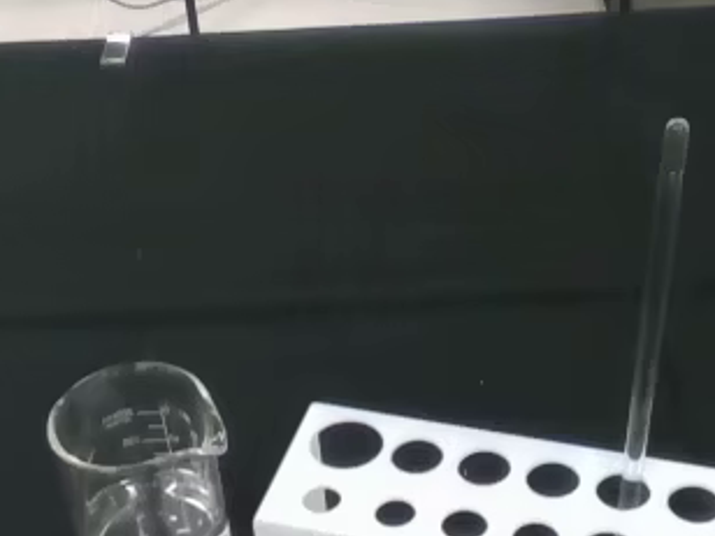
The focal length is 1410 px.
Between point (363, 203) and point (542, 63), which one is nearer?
point (363, 203)

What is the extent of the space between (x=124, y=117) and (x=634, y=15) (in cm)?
38.8

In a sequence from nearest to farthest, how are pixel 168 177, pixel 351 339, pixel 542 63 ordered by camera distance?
pixel 351 339 < pixel 168 177 < pixel 542 63

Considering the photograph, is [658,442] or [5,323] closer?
[658,442]

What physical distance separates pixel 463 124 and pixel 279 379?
27.6 cm

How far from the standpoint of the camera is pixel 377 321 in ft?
2.61

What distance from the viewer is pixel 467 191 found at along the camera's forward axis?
2.923 ft

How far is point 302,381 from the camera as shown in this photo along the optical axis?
0.76 metres

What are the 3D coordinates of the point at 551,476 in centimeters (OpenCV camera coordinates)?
(8.0, 8.7, 58.1)

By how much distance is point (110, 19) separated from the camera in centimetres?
267.5

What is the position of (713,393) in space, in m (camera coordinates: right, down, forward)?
(0.186, 0.065, 0.730)

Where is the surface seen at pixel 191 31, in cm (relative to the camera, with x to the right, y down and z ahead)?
(-29.5, -42.3, 255.5)

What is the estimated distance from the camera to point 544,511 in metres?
0.55

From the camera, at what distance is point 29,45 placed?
1075mm

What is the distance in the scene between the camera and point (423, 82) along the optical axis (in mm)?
1004

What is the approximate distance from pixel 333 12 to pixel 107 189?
181.9 centimetres

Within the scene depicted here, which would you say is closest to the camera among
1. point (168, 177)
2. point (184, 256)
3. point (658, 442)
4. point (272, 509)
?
point (272, 509)

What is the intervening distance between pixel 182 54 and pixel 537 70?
261 mm

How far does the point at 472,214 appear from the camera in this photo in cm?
87.0

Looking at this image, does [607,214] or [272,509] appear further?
[607,214]

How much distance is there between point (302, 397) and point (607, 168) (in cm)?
27.9

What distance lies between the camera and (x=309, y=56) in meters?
1.04

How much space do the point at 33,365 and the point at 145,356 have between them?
5.9 cm
